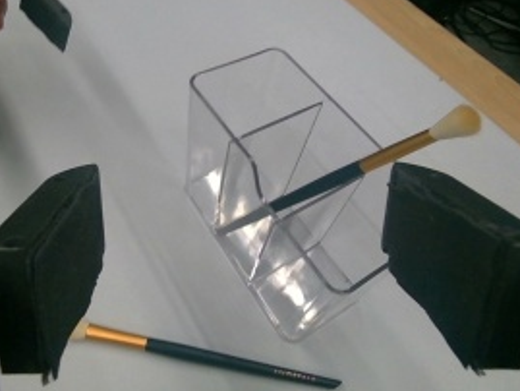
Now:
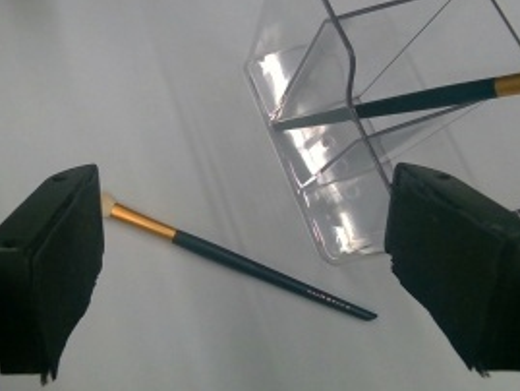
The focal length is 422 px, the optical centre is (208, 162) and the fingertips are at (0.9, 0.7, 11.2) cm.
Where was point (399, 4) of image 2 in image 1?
[280, 122]
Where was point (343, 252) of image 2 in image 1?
[299, 329]
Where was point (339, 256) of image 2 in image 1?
[296, 334]
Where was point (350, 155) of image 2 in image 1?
[276, 243]
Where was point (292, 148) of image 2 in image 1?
[236, 247]
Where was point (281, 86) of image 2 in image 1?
[215, 198]
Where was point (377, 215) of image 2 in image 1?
[320, 289]
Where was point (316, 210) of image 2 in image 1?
[267, 296]
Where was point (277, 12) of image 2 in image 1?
[200, 141]
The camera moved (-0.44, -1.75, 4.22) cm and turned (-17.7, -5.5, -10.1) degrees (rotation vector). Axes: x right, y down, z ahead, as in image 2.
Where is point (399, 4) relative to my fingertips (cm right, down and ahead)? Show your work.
Same point in image 1: (280, 122)
Lens distortion: small
With the camera's turn undone = (280, 122) rotated by (17.7, 5.5, 10.1) degrees = (349, -1)
Parallax in x = 349 − 399 = -50 px
Pixels from centre = 349 − 208 = 141 px
Depth = (focal length × move right − pixels from centre × move ahead) / parallax = (422 × (-0.44) − 141 × 4.22) / (-50) = (-185.68 − 595.02) / (-50) = -780.7 / (-50) = 15.6 cm
Right of the camera = (x − centre x) × depth / focal length = (399 − 208) × 15.6 / 422 = 7.1 cm
Down from the camera = (y − centre y) × depth / focal length = (4 − 162) × 15.6 / 422 = -5.8 cm
Offset = (right, down, depth) − fingertips = (7.1, -5.8, 15.6) − (0.9, 0.7, 11.2) = (6.2, -6.5, 4.4) cm
Between the fingers? no
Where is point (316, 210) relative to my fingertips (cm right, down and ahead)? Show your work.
Same point in image 1: (267, 296)
Lens distortion: small
With the camera's turn undone = (267, 296) rotated by (17.7, 5.5, 10.1) degrees = (292, 174)
Parallax in y = 174 − 210 = -36 px
Pixels from centre = 174 − 162 = 12 px
Depth = (focal length × move down − pixels from centre × move ahead) / parallax = (422 × (-1.75) − 12 × 4.22) / (-36) = (-738.5 − 50.64) / (-36) = -789.14 / (-36) = 21.9 cm
Right of the camera = (x − centre x) × depth / focal length = (316 − 208) × 21.9 / 422 = 5.6 cm
Down from the camera = (y − centre y) × depth / focal length = (210 − 162) × 21.9 / 422 = 2.5 cm
Offset = (right, down, depth) − fingertips = (5.6, 2.5, 21.9) − (0.9, 0.7, 11.2) = (4.7, 1.8, 10.7) cm
Between the fingers? no
